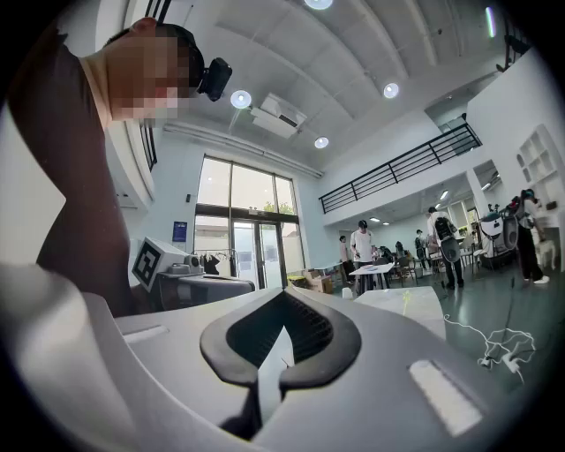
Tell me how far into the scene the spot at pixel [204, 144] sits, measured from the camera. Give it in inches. 129.6 in
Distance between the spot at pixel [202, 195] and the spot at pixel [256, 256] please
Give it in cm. 220.3 cm
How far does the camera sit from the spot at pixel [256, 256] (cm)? 364.7 cm
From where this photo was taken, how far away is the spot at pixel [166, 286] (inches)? 5.7 in
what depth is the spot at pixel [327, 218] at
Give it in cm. 521.5 cm
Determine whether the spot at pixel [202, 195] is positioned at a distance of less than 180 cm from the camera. no
